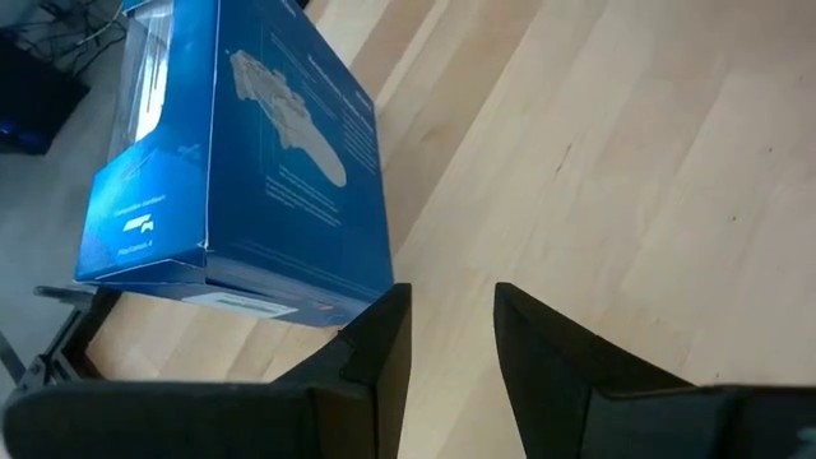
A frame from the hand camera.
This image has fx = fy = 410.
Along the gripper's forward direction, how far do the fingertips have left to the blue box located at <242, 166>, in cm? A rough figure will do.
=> Around 8 cm
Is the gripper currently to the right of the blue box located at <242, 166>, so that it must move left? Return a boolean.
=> True
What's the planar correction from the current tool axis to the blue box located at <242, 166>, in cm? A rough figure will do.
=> Left: 8 cm, then up: 2 cm
